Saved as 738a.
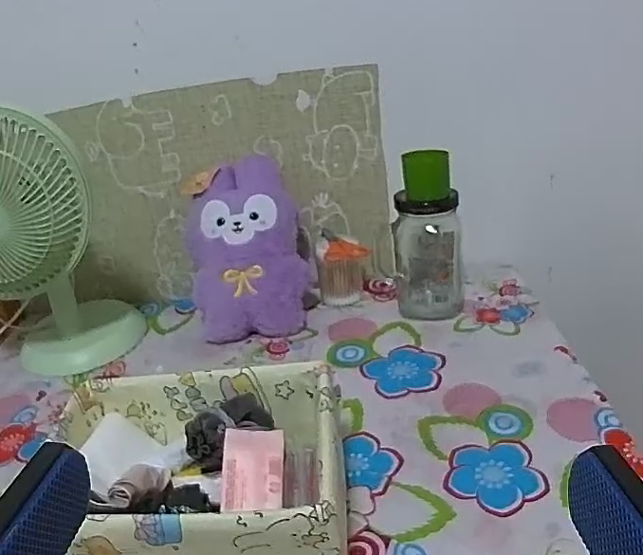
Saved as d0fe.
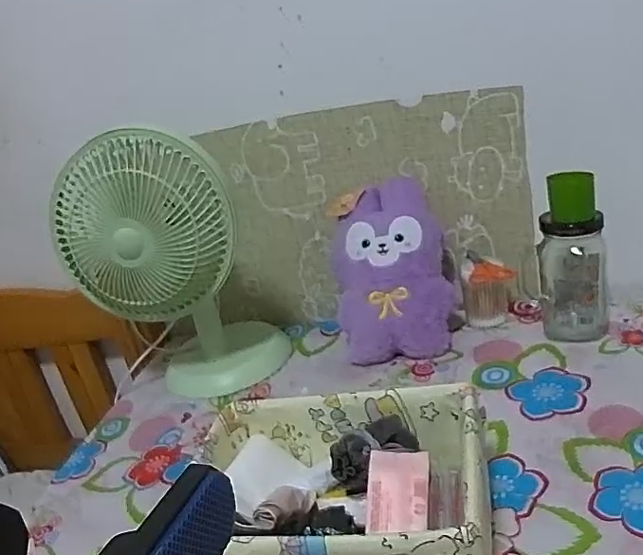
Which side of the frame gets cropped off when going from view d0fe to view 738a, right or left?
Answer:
left
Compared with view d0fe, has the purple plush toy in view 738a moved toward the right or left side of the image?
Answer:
left
